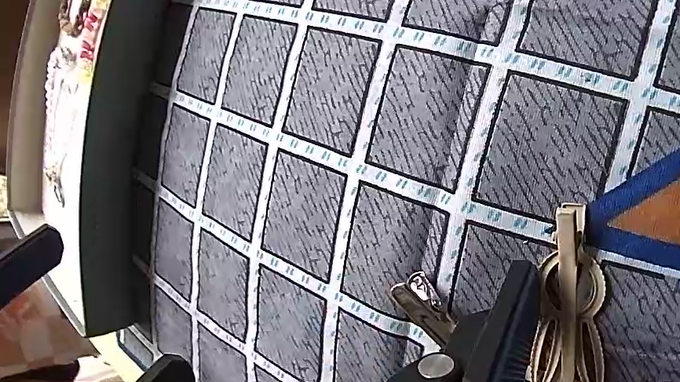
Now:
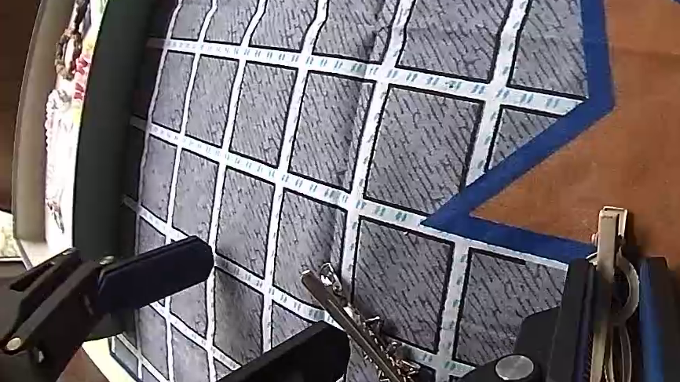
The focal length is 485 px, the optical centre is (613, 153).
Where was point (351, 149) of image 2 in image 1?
[456, 142]
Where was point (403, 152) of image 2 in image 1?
[528, 151]
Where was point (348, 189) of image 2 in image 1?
[450, 188]
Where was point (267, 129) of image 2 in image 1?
[337, 109]
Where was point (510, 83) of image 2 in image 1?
[658, 83]
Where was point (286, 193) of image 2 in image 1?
[363, 187]
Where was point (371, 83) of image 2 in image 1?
[485, 67]
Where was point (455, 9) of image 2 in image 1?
out of view
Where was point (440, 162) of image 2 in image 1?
[575, 165]
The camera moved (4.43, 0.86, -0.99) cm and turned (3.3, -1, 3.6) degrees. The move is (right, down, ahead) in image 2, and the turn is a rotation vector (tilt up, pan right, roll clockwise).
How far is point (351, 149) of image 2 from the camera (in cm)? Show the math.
Same point in image 1: (456, 142)
Lens distortion: too large to triangulate
Estimated depth ~ 14.4 cm
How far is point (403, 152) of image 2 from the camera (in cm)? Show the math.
Same point in image 1: (528, 151)
Lens distortion: too large to triangulate
Estimated depth ~ 14.1 cm
